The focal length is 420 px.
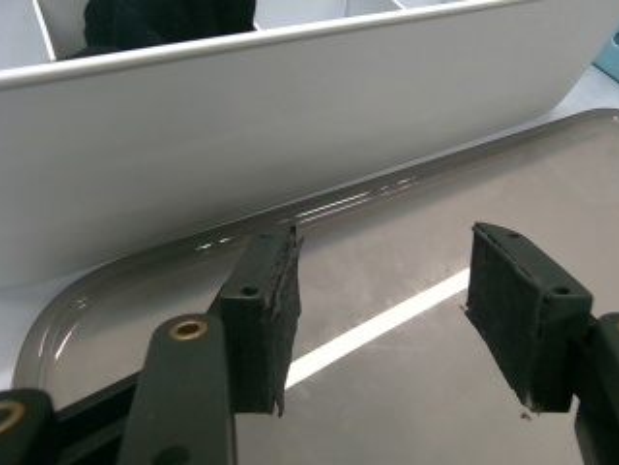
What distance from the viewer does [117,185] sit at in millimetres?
118

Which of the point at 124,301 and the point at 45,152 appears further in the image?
the point at 124,301

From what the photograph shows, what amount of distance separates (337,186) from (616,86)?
21.4 cm

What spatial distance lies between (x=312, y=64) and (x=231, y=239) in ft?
0.230

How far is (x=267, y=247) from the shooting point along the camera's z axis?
0.299 feet

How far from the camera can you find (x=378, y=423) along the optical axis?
0.404ft

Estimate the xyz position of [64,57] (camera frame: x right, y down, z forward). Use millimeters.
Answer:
(-87, -63, 155)

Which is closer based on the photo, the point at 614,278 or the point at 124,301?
the point at 124,301

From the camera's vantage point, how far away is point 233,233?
15.7cm

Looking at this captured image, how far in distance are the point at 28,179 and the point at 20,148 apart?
0.010 m

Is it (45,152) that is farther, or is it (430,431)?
(430,431)

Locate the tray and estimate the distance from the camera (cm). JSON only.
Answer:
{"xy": [610, 194], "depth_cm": 19.1}

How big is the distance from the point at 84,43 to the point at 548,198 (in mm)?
200

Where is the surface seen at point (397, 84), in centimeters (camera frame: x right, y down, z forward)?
(3.0, -4.9, 13.7)

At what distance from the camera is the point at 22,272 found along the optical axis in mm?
132

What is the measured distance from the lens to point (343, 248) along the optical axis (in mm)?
159

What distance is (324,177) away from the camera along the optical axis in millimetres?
163

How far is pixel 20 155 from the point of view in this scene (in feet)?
0.324
